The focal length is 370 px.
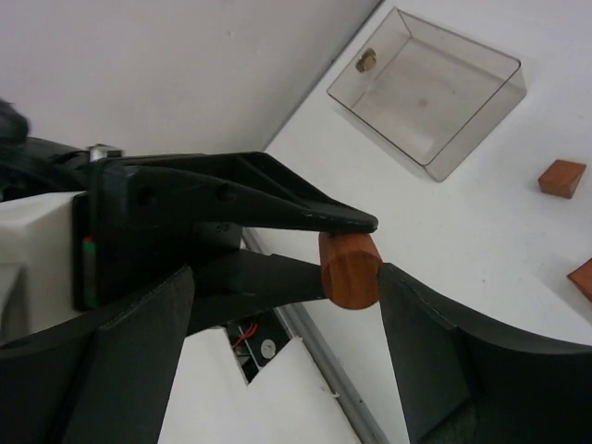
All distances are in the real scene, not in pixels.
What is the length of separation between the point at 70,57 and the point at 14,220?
538 mm

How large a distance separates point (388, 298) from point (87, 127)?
0.636m

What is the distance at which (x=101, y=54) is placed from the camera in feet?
1.793

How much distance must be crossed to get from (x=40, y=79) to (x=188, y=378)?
0.556m

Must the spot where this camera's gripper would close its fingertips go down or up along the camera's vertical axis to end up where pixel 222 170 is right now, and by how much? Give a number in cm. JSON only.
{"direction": "up", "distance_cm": 4.6}

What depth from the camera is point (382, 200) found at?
1.768ft

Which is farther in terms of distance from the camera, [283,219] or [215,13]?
[215,13]

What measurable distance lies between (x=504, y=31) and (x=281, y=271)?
505 mm

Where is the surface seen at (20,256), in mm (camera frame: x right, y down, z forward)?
(-90, 10, 118)

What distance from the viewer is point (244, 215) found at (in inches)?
6.26

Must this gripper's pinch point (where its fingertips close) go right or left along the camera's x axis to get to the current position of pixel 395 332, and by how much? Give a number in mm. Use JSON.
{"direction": "right", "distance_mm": 38}

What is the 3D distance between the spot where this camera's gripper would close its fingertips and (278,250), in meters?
0.491

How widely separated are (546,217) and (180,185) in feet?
1.365

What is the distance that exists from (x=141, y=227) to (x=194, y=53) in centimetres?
57.5

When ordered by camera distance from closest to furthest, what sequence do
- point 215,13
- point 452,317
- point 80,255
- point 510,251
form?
point 452,317 → point 80,255 → point 510,251 → point 215,13

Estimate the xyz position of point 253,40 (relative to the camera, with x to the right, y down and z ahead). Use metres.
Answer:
(-0.079, -0.332, 0.654)

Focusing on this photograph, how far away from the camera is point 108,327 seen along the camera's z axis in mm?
84

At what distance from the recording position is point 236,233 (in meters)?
0.220

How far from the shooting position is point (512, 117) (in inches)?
17.93

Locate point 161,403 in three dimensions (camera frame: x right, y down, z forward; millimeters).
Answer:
(-43, 56, 113)

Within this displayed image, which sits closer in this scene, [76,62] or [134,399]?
[134,399]

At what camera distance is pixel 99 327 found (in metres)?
0.084

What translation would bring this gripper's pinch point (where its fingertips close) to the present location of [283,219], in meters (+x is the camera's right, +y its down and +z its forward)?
(-0.001, -0.021, 0.016)

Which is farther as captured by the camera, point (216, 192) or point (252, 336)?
point (252, 336)

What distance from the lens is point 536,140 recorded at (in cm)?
43.1

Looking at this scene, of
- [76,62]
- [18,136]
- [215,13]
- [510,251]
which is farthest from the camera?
[215,13]

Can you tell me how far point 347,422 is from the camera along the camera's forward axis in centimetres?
47.8
